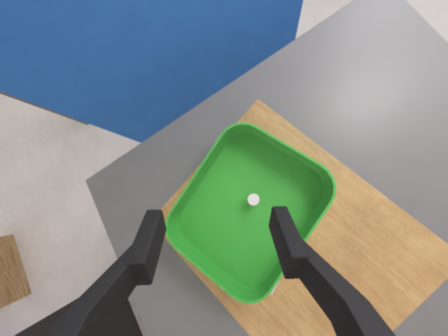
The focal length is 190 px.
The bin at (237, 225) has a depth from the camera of 41.7 cm.
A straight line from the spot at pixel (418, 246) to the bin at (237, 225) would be 33.1 cm long.
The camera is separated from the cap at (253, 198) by 39.3 cm.
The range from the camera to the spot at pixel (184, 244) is 41.1 cm.
